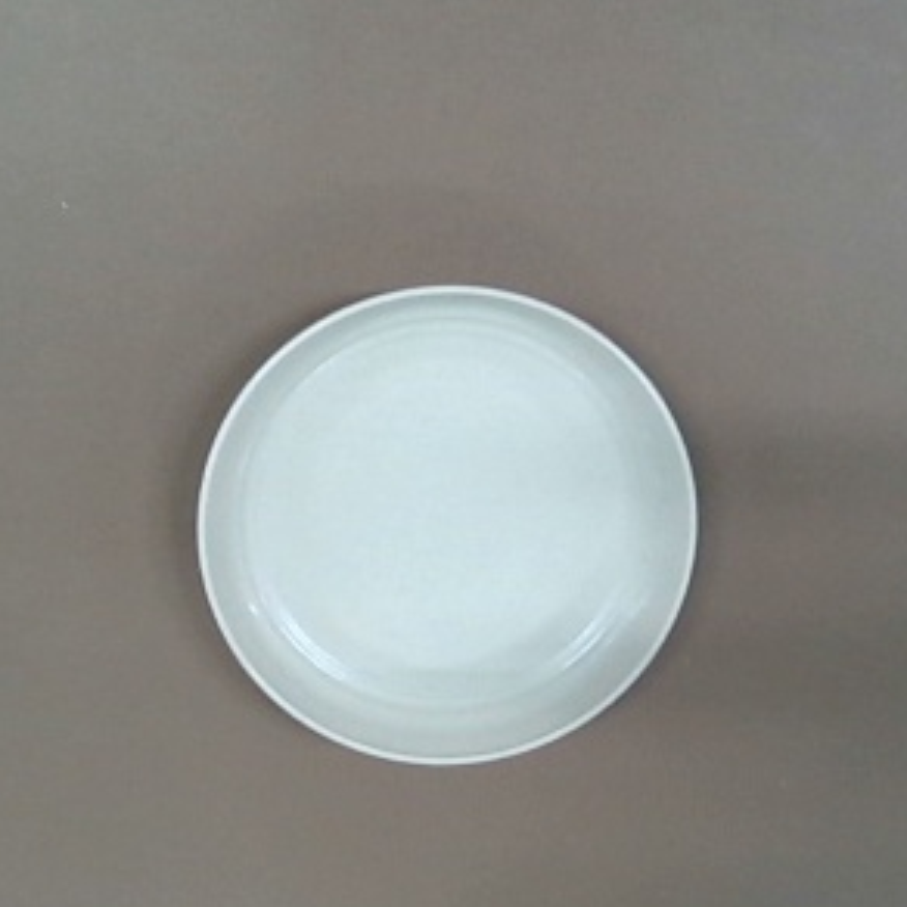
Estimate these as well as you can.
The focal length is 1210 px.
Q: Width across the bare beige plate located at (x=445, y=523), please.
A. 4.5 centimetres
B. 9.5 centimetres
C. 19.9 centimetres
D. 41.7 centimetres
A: C.
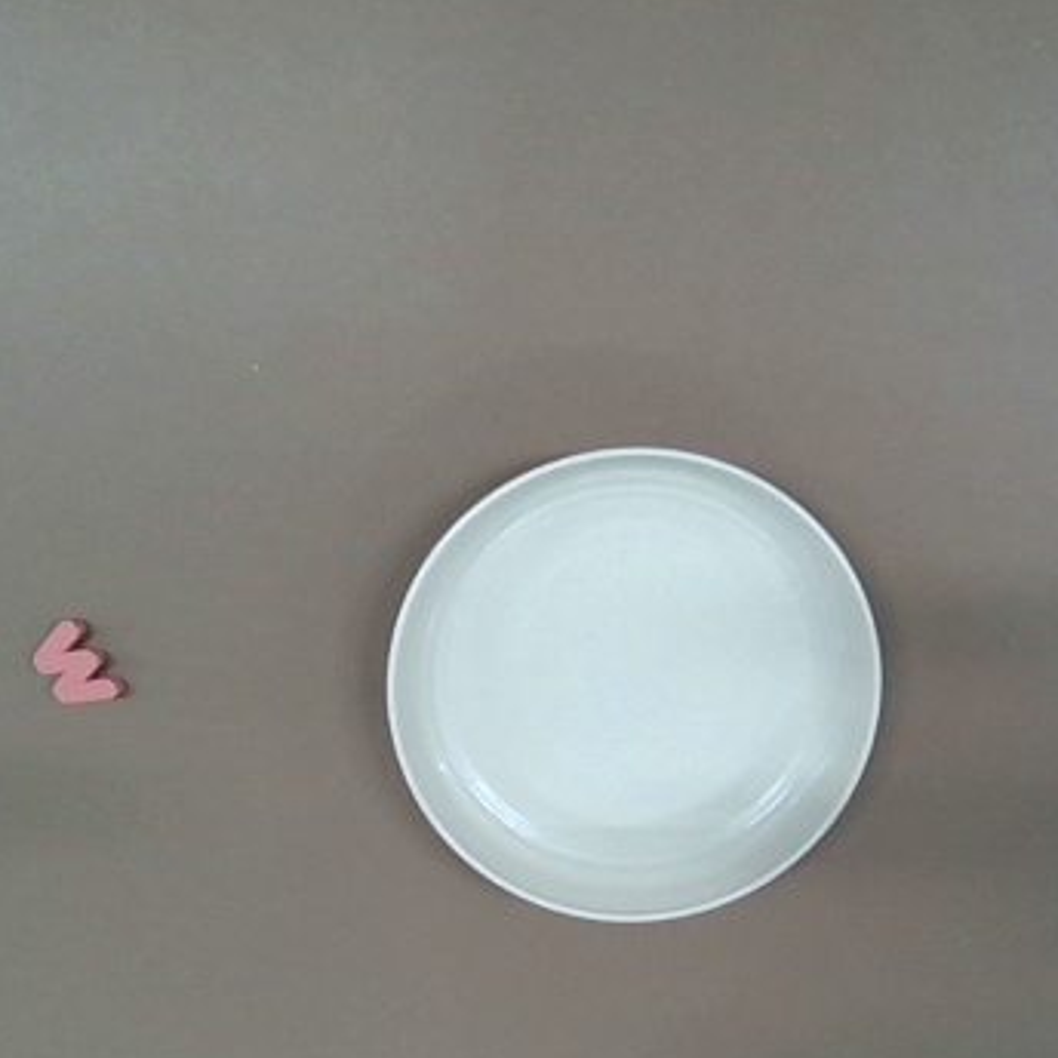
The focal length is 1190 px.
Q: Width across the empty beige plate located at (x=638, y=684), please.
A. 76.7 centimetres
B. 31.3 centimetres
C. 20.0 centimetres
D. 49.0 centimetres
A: C.
